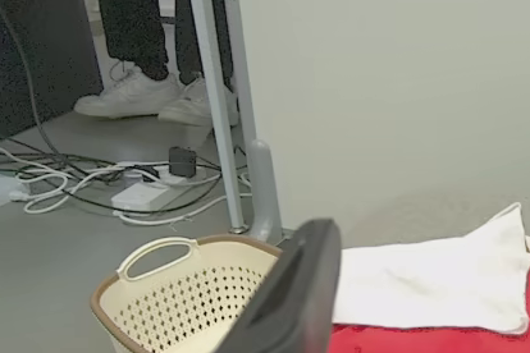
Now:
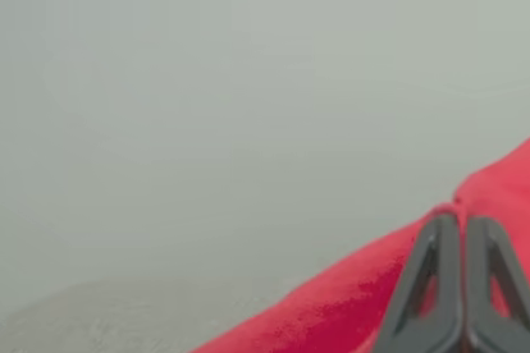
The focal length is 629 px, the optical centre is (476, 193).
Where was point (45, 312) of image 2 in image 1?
[419, 197]
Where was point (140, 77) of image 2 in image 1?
[461, 54]
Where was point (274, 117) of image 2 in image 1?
out of view
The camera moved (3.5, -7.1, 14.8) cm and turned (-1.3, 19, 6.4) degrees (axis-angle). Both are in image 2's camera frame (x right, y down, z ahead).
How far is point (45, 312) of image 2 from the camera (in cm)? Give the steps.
Match in image 1: (419, 197)
Lens distortion: too large to triangulate
Depth ≈ 41.0 cm
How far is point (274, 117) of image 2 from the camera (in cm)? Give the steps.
Match in image 1: out of view, so can't triangulate
Depth ≈ 71.0 cm
